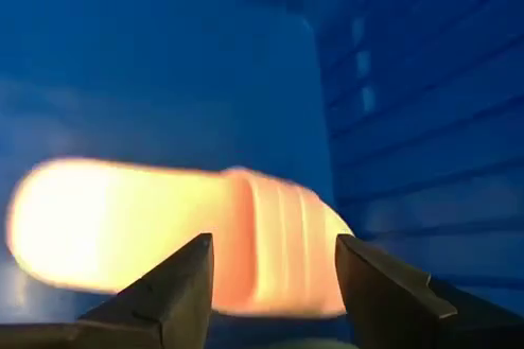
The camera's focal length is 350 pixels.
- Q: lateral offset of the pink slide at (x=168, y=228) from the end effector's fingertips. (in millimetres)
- left: 64 millimetres
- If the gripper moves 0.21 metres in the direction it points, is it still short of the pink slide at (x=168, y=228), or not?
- no
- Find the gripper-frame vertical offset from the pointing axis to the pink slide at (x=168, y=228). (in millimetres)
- down: 48 millimetres
